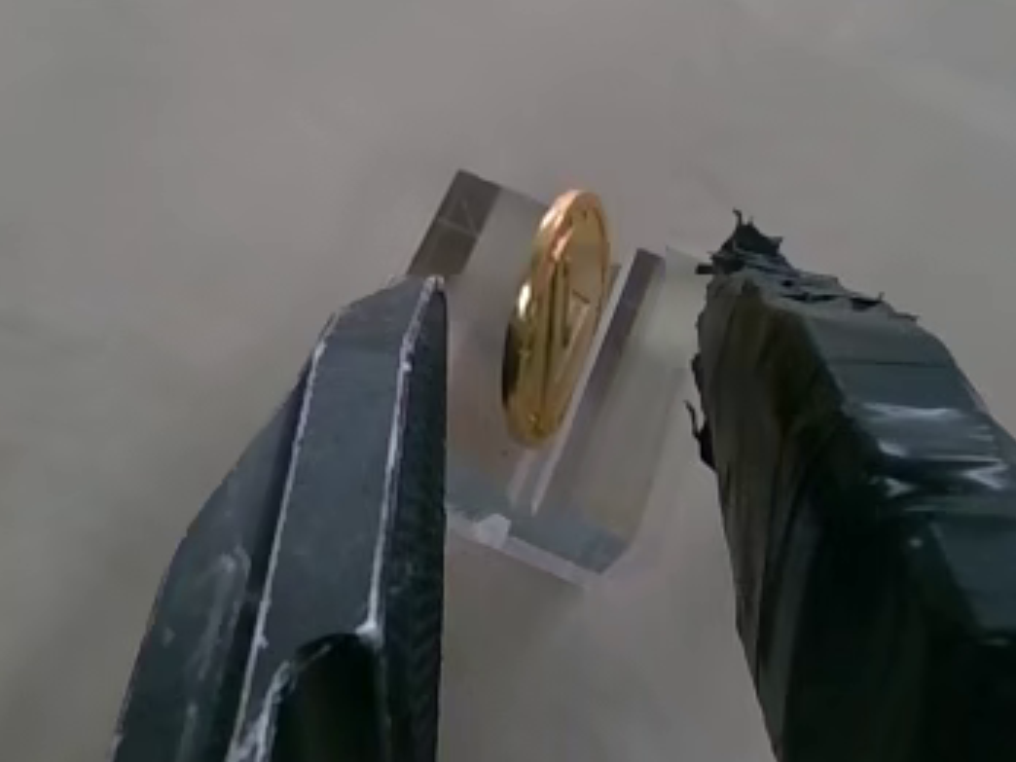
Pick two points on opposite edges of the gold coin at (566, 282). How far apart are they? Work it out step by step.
Physical size ≈ 2.9 cm
Endpoints: (522, 442), (591, 194)
Size in pixels = √((591 − 522)² + (442 − 194)²) = 257 px
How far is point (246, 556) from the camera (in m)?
0.065
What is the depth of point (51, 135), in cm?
13.1
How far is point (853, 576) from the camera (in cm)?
6.6
